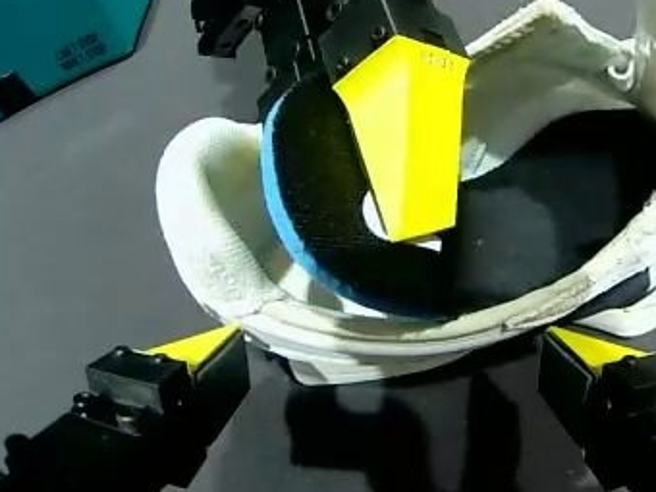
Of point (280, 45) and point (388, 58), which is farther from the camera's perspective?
point (280, 45)

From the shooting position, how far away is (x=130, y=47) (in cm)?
28.8

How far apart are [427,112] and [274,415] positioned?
0.157m

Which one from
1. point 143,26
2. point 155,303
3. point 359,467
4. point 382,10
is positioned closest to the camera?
point 382,10

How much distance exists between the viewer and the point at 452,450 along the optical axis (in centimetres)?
15.9

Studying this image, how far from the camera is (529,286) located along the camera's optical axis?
0.553 feet

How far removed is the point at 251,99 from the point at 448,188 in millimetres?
197

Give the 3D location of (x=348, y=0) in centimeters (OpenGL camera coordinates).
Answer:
(0.3, 5.5, -8.1)

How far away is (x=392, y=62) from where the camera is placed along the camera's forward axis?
0.070m

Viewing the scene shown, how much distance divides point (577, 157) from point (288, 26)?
0.159 metres

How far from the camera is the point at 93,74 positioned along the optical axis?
29.9 cm

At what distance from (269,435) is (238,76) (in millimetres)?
217

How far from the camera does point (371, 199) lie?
0.278ft

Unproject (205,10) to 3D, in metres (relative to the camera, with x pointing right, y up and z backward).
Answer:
(-0.049, 0.082, -0.127)

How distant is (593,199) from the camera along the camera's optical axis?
16.9 cm

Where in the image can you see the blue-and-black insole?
[317,234]

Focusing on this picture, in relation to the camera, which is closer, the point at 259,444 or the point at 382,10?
the point at 382,10

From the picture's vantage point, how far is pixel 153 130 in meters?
0.255
